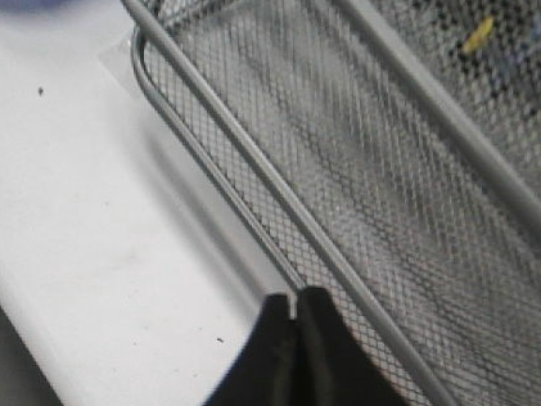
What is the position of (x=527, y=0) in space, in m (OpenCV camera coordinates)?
(0.082, -0.065, 0.198)

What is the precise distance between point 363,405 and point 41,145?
9.69 inches

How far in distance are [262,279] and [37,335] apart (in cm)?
9.4

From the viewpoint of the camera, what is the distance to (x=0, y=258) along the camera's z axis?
267 mm

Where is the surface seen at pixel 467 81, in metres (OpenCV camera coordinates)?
(0.059, -0.036, 0.186)

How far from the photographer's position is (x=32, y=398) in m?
0.951

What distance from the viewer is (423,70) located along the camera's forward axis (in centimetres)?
14.7

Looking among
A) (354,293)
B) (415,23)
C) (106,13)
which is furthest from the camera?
(106,13)

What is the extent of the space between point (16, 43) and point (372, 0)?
21.4 centimetres

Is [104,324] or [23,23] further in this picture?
[23,23]

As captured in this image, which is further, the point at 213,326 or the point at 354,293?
the point at 213,326

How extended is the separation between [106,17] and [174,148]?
7.9 centimetres

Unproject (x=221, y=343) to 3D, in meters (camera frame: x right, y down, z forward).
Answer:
(-0.020, 0.059, 0.272)

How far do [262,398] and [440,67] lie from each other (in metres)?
0.138

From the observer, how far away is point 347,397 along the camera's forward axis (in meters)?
0.078

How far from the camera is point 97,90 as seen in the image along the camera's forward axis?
0.306 metres

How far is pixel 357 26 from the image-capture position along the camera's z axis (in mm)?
151

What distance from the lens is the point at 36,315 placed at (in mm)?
262

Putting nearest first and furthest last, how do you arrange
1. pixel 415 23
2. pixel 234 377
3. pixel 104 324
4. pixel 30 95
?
pixel 234 377, pixel 415 23, pixel 104 324, pixel 30 95

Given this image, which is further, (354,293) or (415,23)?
(354,293)

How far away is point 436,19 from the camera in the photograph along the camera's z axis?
196mm

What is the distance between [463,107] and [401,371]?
5.08 inches

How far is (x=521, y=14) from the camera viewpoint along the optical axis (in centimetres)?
19.5
